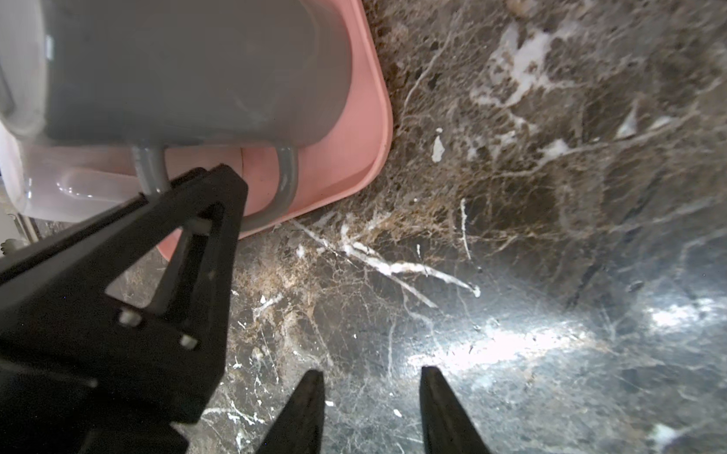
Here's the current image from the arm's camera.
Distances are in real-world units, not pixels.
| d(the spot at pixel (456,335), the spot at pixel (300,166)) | 13 cm |
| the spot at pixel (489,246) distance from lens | 13 cm |
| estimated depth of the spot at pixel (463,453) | 6 cm |
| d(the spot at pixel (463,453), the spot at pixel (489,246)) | 9 cm |
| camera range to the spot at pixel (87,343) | 8 cm |
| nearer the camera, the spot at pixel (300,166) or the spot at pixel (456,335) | the spot at pixel (456,335) |
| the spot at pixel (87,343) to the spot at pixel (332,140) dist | 13 cm |
